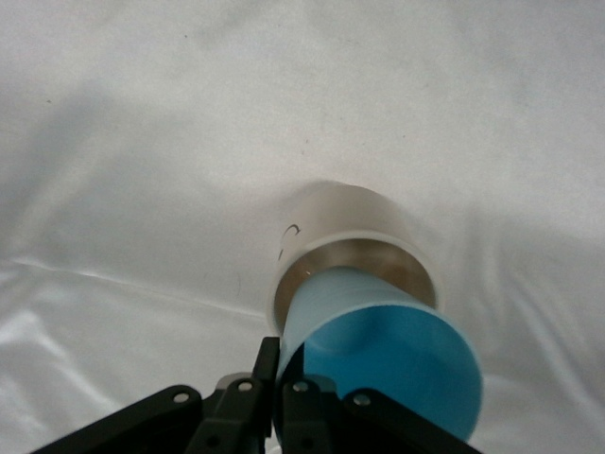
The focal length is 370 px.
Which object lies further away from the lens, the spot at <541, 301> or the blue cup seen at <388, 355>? the spot at <541, 301>
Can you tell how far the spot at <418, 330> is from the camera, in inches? about 7.2 inches
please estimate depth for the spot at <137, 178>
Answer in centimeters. about 25.8 centimeters
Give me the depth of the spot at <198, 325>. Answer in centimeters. about 28.6 centimeters
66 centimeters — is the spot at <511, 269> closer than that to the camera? yes
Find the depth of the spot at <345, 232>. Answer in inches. about 8.9 inches
